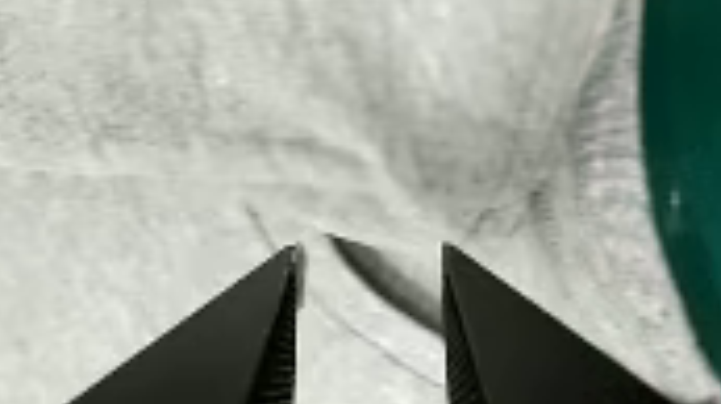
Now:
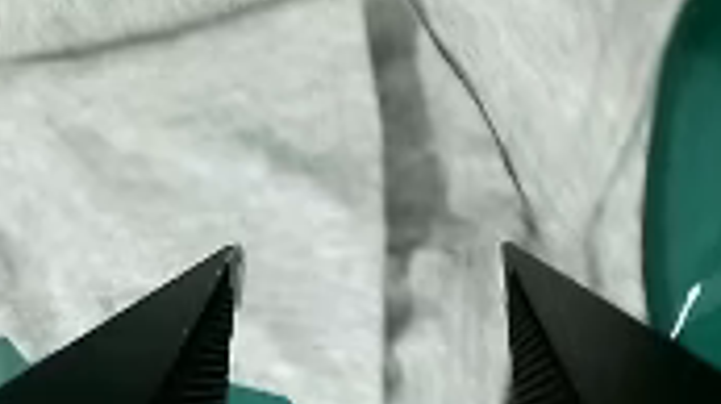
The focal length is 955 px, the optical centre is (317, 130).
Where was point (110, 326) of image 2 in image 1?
on the gripper
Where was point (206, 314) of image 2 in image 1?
on the gripper
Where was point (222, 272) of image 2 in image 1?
on the gripper
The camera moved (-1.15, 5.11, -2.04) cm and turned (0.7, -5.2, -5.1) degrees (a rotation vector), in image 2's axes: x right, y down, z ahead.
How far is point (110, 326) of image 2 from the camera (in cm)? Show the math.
Match in image 1: it moves with the camera, so can't triangulate
Depth ~ 13.1 cm
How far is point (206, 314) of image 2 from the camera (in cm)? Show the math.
Match in image 1: it moves with the camera, so can't triangulate
Depth ~ 14.2 cm
